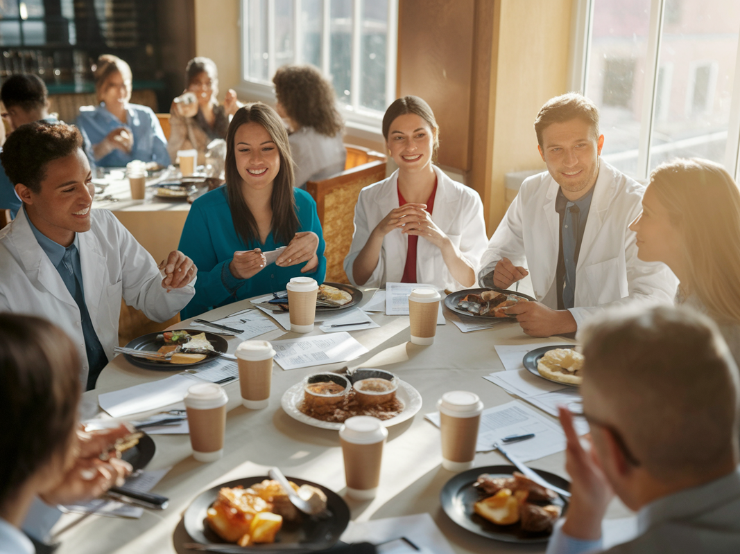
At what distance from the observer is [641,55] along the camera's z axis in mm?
3477

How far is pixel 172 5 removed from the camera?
753cm

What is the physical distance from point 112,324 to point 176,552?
1.37 meters

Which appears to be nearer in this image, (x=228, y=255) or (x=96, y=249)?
(x=96, y=249)

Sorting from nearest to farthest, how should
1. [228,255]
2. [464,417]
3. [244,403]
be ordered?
[464,417] → [244,403] → [228,255]

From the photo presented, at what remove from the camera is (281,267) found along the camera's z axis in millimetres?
2687

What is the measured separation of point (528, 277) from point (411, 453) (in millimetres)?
2597

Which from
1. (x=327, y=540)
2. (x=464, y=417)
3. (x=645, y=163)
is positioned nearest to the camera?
(x=327, y=540)

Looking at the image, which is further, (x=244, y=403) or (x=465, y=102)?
(x=465, y=102)

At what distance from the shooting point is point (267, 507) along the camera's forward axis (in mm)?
1156

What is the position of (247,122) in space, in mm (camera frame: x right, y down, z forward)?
(-462, -586, 2601)

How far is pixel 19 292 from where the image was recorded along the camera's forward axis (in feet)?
6.51

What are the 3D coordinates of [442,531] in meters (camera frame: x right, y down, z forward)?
(0.12, 0.43, 1.16)

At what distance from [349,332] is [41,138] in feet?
3.56

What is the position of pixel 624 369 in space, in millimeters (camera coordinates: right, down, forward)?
(325, 118, 887)

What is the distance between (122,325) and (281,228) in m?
0.70

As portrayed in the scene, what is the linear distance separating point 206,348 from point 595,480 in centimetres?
117

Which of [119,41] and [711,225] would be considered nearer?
[711,225]

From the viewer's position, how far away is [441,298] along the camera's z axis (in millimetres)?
2363

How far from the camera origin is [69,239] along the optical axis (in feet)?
7.12

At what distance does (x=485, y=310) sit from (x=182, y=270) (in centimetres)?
98

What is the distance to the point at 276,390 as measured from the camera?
1.69 m

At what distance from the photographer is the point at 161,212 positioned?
3664mm
